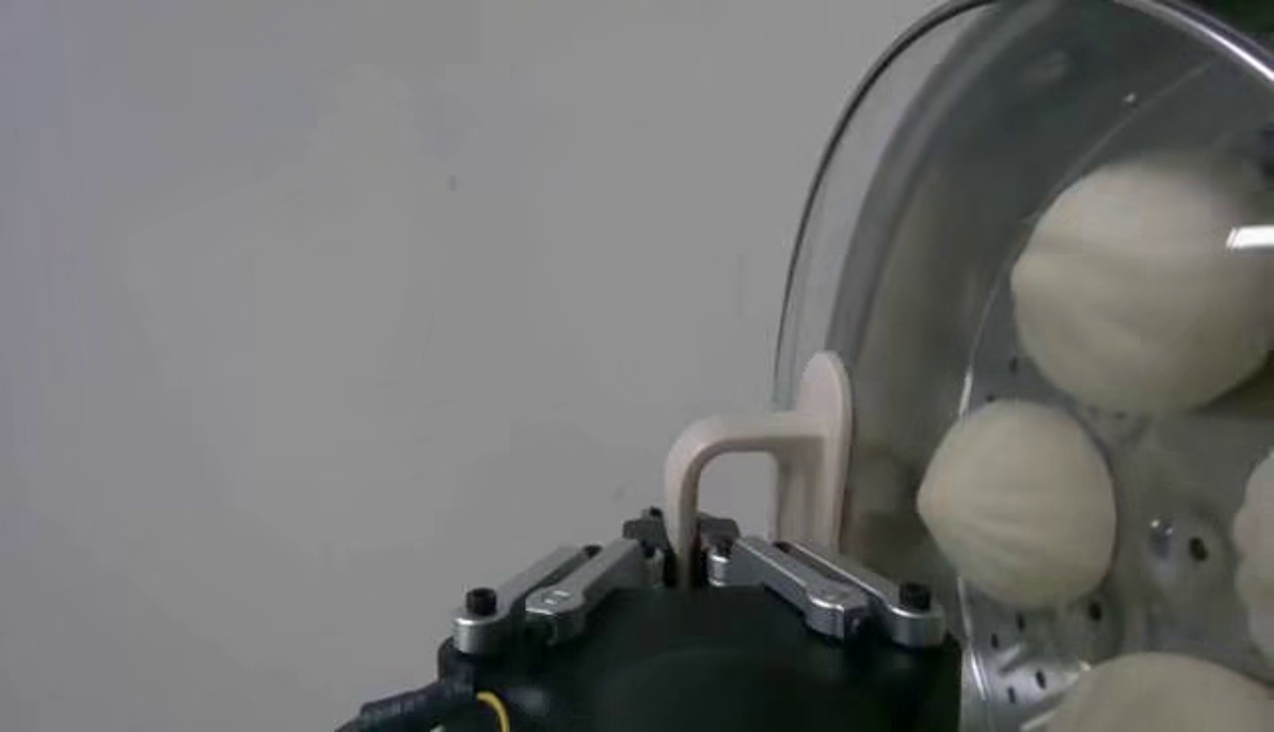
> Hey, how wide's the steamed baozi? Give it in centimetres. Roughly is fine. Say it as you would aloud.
seven centimetres
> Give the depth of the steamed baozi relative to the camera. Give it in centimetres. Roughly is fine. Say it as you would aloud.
twenty-three centimetres
